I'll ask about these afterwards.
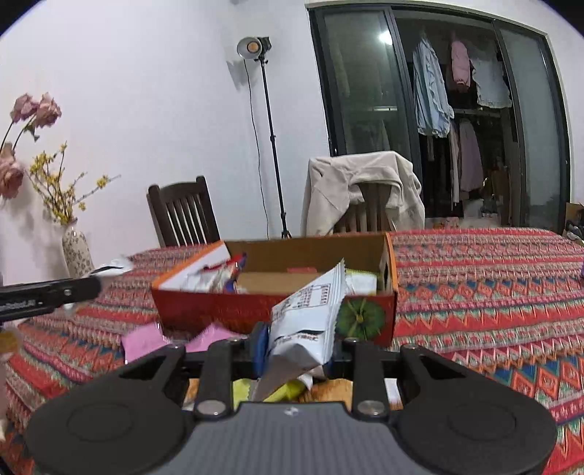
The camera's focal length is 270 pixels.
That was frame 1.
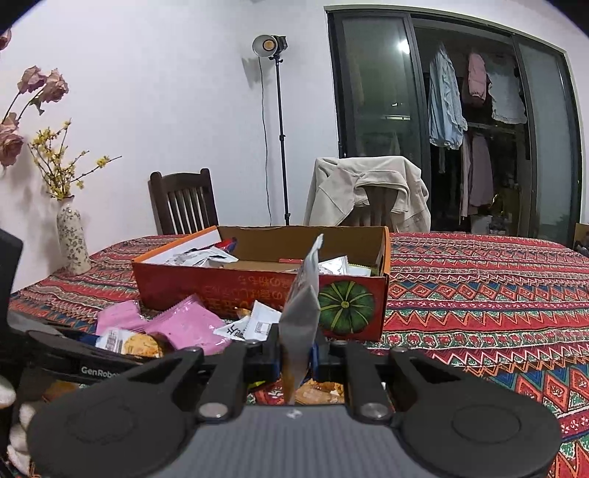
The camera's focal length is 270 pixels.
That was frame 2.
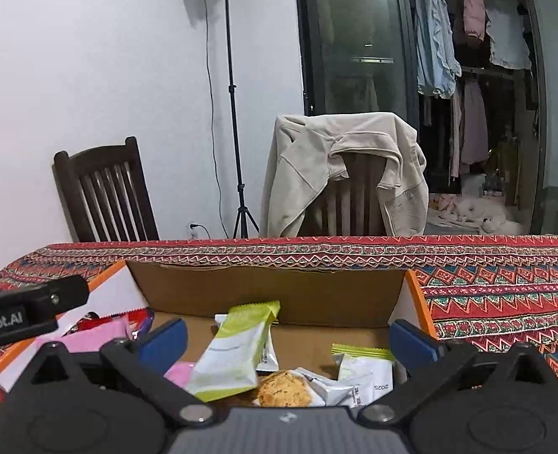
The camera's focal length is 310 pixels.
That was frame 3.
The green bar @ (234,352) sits 217 millimeters from the camera.
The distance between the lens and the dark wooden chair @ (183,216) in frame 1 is 1106 millimeters.
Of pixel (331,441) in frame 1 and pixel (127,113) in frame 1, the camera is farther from pixel (127,113) in frame 1.
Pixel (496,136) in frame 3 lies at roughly 2844 millimeters from the camera.
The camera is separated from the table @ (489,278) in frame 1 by 376 millimeters.
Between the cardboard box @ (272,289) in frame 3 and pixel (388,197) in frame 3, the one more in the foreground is the cardboard box @ (272,289) in frame 3.
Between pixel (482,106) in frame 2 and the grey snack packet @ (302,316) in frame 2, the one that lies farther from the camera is pixel (482,106) in frame 2.
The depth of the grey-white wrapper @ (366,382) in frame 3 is 203 millimeters.
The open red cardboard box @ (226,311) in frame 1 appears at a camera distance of 320 millimeters.
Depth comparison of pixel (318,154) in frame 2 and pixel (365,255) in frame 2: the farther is pixel (318,154) in frame 2.
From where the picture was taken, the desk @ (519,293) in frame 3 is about 315 millimeters away.
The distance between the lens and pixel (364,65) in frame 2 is 1654 millimeters.
